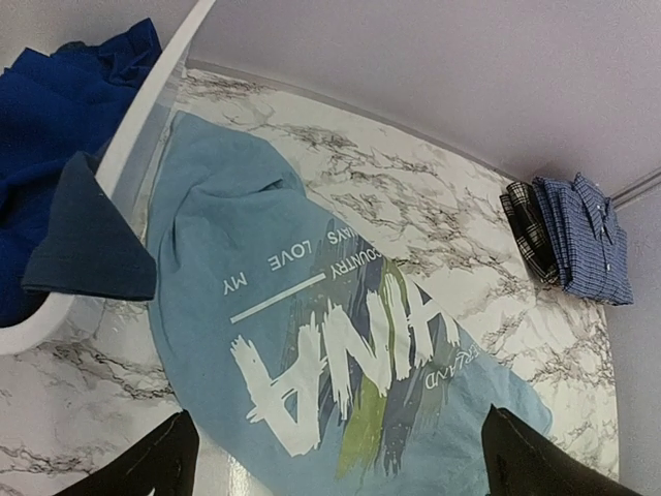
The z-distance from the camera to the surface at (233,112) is 397 millimeters.
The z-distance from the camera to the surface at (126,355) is 256 millimeters.
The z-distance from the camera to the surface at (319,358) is 332 millimeters.
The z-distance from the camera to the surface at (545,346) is 496 millimeters.
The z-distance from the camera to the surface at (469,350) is 418 millimeters.
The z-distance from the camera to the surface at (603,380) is 560 millimeters.
